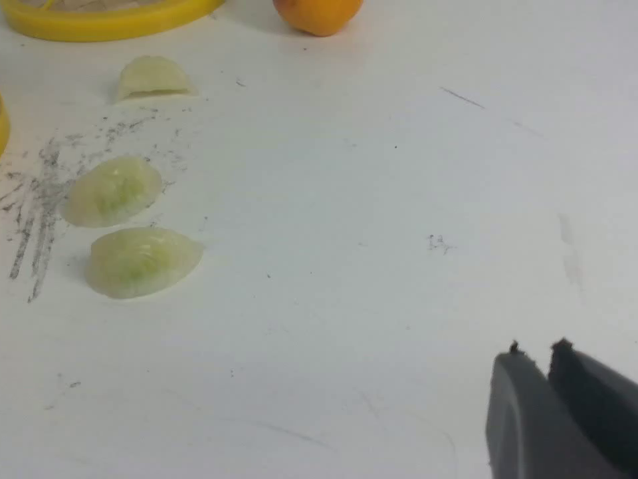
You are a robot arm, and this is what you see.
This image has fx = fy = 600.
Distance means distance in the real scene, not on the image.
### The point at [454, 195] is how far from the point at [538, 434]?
around 24.4 centimeters

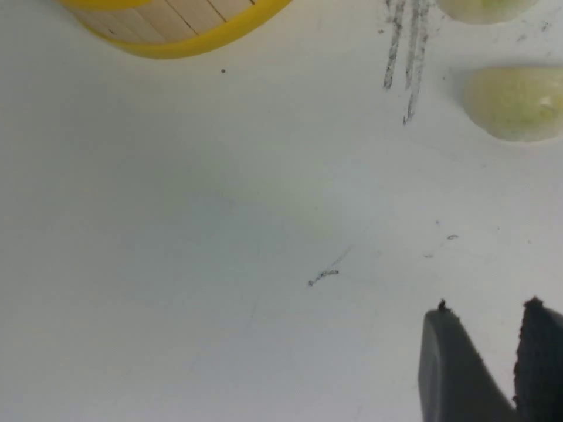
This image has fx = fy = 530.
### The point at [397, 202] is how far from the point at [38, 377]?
around 22.1 centimeters

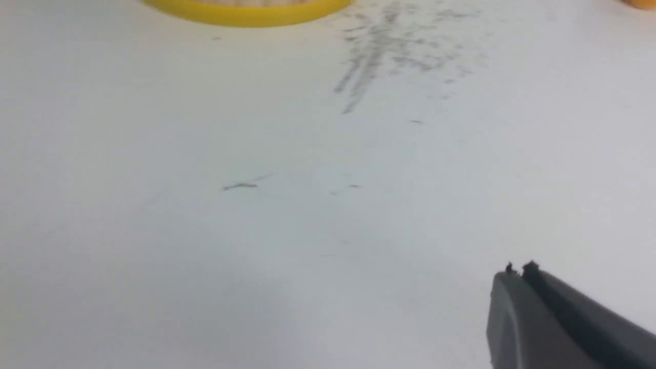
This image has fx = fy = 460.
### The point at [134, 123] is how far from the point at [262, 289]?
around 12.4 centimeters

